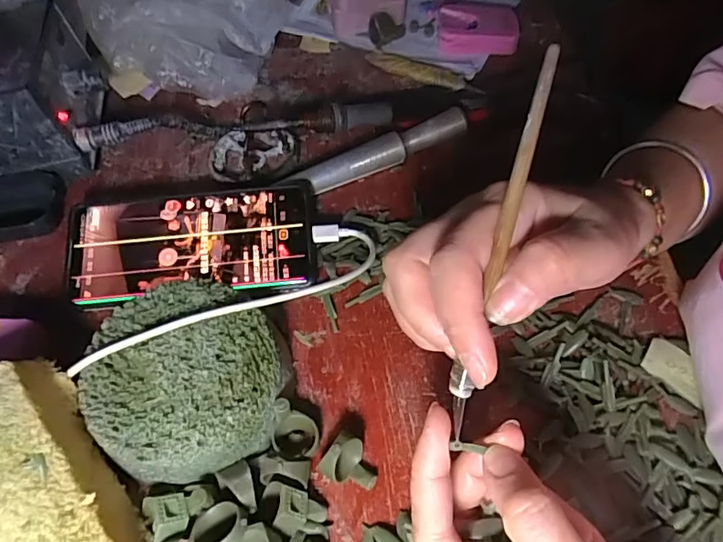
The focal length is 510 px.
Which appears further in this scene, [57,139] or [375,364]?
[57,139]

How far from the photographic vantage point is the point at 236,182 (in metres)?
0.380

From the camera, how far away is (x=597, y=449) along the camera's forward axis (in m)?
0.272

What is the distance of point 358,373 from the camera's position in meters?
0.306

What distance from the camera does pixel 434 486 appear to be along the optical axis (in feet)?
0.650

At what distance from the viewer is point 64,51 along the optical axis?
0.384 m

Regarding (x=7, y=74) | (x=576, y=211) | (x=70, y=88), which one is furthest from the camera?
(x=70, y=88)

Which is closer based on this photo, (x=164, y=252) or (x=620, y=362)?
(x=620, y=362)

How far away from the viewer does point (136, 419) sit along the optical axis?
0.252 m

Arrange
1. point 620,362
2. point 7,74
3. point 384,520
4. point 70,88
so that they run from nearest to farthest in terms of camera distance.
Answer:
point 384,520, point 620,362, point 7,74, point 70,88

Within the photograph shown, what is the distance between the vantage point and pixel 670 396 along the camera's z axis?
0.287 meters

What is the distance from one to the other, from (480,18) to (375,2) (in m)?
0.101

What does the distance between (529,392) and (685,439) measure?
85mm

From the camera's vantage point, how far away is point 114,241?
1.113ft

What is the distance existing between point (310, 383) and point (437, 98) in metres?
0.272

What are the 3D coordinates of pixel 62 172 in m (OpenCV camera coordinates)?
(-0.222, -0.073, 0.378)

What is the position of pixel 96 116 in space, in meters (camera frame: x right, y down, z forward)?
(-0.221, -0.128, 0.424)

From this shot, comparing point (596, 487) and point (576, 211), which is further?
point (596, 487)

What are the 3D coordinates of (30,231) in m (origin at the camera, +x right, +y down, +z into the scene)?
(-0.226, -0.027, 0.348)

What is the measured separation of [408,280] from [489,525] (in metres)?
0.106

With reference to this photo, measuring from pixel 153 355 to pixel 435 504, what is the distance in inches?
6.33

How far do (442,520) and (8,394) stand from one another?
0.635 feet

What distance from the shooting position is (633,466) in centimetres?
26.7
